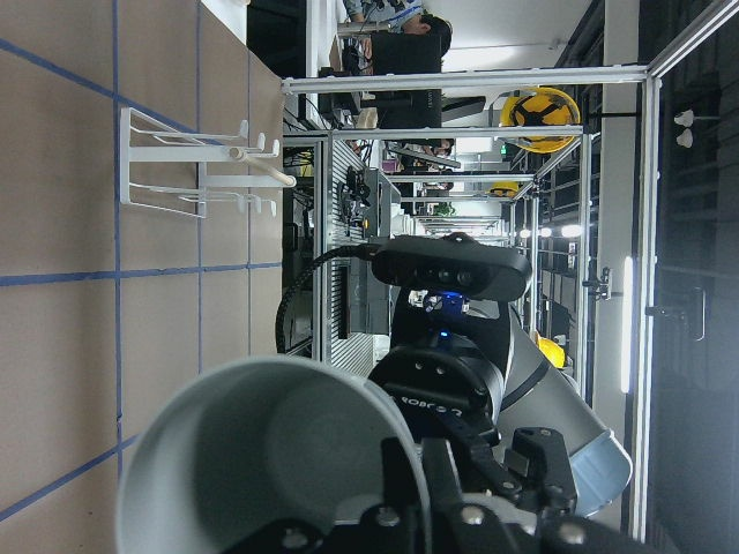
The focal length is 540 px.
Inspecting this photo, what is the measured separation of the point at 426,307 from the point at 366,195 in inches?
86.38

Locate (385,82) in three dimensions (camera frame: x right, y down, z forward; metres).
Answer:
(0.033, -0.516, 1.404)

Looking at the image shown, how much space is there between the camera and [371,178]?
2579 millimetres

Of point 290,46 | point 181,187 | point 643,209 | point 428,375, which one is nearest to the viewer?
point 428,375

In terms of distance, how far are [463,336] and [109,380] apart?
0.583 metres

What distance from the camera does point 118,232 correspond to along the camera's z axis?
2.392 ft

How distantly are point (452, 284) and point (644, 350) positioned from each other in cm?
124.1

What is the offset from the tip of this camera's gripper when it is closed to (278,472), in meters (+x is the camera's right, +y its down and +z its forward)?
(-0.048, 0.016, 0.044)

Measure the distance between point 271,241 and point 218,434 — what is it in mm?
1195

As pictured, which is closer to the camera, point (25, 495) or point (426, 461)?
point (426, 461)

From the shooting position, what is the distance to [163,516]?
0.157 meters

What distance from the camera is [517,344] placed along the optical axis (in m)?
0.405

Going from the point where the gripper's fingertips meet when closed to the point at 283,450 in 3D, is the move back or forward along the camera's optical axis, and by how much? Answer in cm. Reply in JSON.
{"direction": "forward", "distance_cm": 4.6}

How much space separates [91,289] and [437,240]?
0.530 metres

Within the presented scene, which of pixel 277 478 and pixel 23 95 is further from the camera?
pixel 23 95

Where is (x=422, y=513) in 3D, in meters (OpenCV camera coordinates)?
(0.011, 0.051, 0.117)

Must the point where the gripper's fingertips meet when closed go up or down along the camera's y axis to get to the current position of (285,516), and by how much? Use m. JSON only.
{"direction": "down", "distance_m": 0.030}

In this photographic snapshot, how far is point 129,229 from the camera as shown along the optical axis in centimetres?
75.3

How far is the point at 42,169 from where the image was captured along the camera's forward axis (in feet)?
1.931

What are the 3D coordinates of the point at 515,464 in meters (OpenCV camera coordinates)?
(0.062, 0.080, 0.231)

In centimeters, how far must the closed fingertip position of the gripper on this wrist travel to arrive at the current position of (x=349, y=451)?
5.4

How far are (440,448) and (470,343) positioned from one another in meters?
0.160

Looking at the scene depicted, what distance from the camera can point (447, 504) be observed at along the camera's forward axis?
0.390 feet

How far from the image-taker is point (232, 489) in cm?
18.5

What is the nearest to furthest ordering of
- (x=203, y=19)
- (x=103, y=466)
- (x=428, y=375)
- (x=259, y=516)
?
1. (x=259, y=516)
2. (x=428, y=375)
3. (x=103, y=466)
4. (x=203, y=19)

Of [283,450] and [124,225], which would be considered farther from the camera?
[124,225]

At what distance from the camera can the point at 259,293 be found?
1.264 metres
